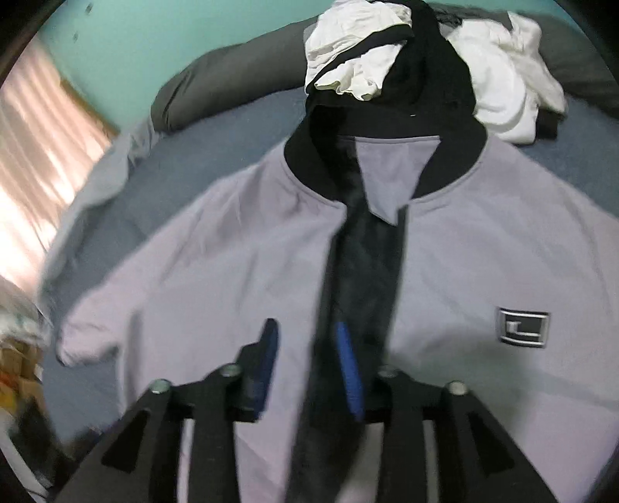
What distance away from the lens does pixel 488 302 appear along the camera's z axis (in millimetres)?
124

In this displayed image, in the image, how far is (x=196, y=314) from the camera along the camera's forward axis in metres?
0.198

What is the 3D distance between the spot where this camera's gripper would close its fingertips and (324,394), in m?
0.049

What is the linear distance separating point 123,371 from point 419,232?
12.91 inches

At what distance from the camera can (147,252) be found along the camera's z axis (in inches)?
11.55

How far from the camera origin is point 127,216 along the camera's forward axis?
1.648 feet

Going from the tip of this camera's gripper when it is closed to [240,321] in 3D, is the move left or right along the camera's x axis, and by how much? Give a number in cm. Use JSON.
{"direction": "left", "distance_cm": 5.7}

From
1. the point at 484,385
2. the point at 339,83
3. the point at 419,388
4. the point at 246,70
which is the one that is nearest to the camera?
the point at 419,388

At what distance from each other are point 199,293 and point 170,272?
0.073m

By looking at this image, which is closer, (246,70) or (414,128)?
(414,128)

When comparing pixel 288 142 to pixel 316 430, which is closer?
pixel 316 430

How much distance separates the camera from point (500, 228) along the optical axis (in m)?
0.140

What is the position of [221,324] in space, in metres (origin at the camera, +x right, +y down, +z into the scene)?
(-0.074, 0.049, 0.188)

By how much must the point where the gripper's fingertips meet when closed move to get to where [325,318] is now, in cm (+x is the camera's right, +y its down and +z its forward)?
(1.0, -0.1, 3.2)

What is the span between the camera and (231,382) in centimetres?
7.2

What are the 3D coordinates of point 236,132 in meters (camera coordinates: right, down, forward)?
(-0.159, -0.292, 0.444)

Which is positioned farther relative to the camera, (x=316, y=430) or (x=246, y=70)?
(x=246, y=70)

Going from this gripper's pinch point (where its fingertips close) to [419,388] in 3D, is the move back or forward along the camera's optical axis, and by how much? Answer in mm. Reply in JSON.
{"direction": "back", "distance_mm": 58}

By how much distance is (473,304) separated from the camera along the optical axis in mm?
129

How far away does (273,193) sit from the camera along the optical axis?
0.243 metres

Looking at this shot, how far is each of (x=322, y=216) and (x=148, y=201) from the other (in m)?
0.495

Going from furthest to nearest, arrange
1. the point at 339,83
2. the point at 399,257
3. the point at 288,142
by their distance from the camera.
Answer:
the point at 339,83 > the point at 288,142 > the point at 399,257

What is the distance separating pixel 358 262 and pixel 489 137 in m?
0.180

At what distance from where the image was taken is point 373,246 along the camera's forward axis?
17.7cm

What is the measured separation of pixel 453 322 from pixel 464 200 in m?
0.105

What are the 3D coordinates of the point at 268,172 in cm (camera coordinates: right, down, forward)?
(-4.4, -10.1, 24.0)

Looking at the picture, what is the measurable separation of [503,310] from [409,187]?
131mm
